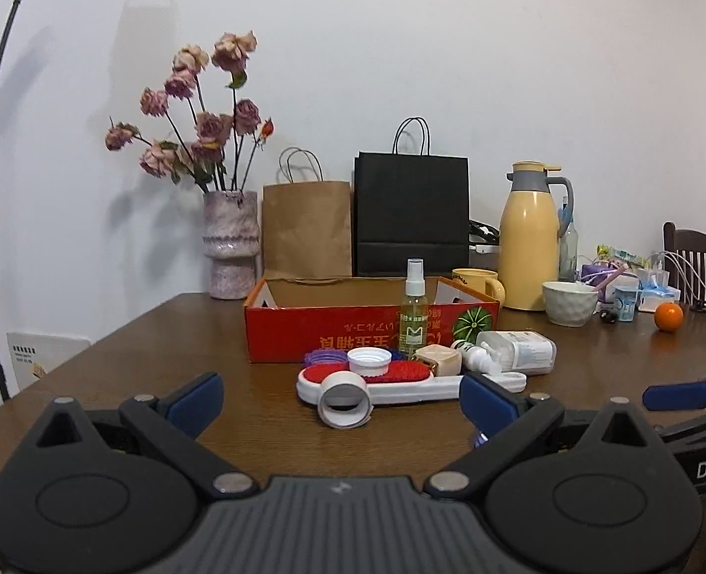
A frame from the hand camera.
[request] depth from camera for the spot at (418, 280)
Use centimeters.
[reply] ~41.7cm
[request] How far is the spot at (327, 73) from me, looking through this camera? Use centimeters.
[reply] ~82.4cm
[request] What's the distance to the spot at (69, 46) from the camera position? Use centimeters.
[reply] ~71.9cm
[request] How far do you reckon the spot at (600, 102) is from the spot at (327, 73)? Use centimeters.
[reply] ~86.5cm
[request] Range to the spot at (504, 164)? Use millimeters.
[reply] ~896mm
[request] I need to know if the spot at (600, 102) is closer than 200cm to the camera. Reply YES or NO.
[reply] YES
